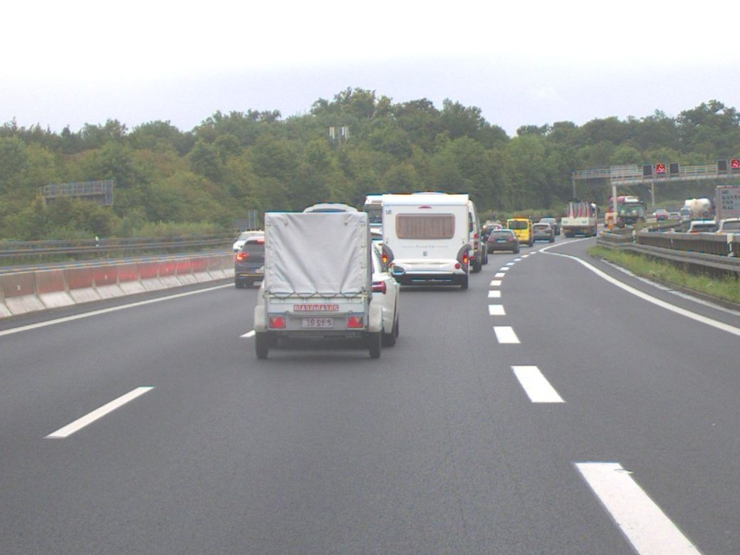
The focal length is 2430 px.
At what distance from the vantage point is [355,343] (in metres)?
28.7

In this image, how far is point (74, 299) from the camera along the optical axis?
4805 centimetres

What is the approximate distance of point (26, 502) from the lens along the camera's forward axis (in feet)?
46.0

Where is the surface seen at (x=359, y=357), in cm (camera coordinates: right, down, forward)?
(-13, 95, 2928)

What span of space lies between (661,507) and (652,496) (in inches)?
20.7

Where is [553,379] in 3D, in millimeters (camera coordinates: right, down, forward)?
(1906, 1057, 25193)

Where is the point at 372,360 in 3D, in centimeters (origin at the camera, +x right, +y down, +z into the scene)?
(2, 98, 2865)

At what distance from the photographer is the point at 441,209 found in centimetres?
6310

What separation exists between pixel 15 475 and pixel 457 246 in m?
48.2

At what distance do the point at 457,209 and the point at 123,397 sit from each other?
1600 inches

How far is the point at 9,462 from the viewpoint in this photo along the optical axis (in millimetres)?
16411

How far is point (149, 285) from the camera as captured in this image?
58.6 m

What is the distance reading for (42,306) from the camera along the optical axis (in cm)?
4451

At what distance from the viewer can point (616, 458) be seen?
16.7 m

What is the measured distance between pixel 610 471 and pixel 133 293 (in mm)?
40643

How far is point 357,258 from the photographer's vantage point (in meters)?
28.7
